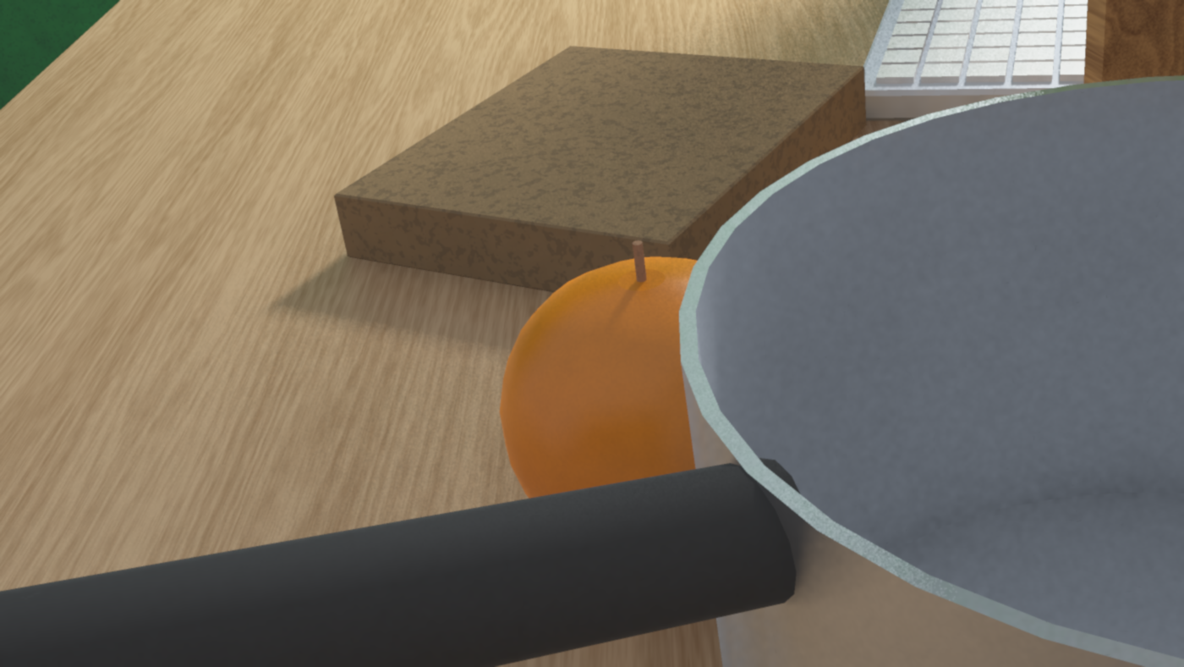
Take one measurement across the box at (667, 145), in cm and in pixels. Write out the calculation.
Actual size ~ 22.6 cm
Opposite edges: (339, 218), (864, 102)
Size in pixels = sqrt((864 - 339)**2 + (218 - 102)**2) = 538 px
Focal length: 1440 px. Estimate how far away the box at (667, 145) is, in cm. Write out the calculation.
Depth = focal length * actual size / size in pixels = 1440 * 22.6 / 538 = 60.5 cm
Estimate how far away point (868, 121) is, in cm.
62.8
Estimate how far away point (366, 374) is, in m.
0.486
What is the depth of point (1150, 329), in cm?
35.1
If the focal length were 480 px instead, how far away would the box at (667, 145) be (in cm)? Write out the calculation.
Depth = focal length * actual size / size in pixels = 480 * 22.6 / 538 = 20.2 cm
